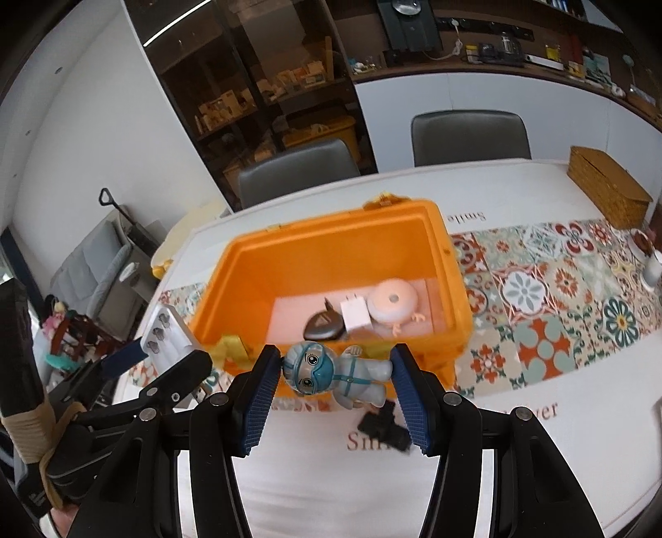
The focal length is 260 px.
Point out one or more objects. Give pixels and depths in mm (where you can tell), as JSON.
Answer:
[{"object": "orange bin", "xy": [448, 265], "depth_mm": 215}, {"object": "wicker box", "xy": [608, 193]}, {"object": "white plug adapter", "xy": [355, 317], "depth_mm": 344}, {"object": "patterned tile runner", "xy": [550, 298], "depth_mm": 289}]

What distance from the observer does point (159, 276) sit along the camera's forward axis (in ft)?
4.303

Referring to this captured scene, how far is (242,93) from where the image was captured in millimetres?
958

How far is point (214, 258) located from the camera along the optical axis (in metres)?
0.633

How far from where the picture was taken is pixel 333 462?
0.257 metres

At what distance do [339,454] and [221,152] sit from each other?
1.472 m

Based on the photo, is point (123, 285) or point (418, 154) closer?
point (418, 154)

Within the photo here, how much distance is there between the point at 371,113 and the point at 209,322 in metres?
0.998

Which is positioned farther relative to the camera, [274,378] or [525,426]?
[274,378]

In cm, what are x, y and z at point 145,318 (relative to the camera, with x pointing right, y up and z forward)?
(-53.6, -9.3, 57.5)

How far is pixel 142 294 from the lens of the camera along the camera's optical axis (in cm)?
159.4

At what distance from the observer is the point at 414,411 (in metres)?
0.076

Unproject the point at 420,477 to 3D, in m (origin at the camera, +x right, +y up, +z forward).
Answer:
(0.097, -0.218, 0.217)

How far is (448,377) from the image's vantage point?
0.264 m

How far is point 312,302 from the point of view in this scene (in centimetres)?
41.4

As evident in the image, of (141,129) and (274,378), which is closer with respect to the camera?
(274,378)

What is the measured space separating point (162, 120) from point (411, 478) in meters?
1.994

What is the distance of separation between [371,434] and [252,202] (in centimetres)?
73.4
